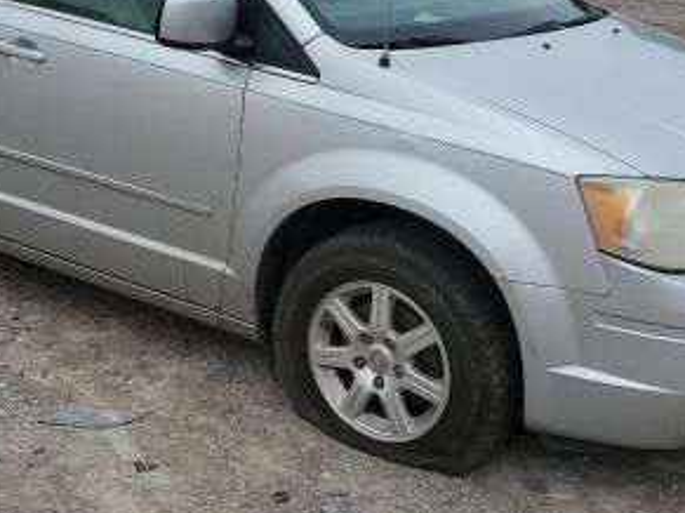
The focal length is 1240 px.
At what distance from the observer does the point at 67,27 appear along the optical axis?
4.03 m

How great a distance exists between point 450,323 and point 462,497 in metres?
0.53

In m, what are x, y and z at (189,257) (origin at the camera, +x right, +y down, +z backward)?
(-0.49, 0.00, -3.92)

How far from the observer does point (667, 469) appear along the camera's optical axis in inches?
151

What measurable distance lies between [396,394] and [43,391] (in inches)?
47.8

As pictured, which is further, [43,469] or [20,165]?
[20,165]

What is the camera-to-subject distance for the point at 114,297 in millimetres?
4807

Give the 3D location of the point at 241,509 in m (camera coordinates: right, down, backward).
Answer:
(-0.28, 0.70, -3.46)

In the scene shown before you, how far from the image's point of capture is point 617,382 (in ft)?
10.8

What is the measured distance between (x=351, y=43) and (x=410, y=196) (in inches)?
20.9

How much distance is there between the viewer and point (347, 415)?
375cm

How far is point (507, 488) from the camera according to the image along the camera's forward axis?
12.0ft

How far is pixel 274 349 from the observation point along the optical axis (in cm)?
387

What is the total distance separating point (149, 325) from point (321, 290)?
1155 mm

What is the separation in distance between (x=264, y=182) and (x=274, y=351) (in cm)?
56

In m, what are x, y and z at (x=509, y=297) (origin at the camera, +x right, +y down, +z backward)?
(0.44, 0.11, -3.33)

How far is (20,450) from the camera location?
12.1 ft

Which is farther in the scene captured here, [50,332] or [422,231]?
[50,332]

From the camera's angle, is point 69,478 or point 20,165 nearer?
point 69,478

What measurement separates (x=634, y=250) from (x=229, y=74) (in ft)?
4.24

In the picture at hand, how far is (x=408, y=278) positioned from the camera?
3.44 m
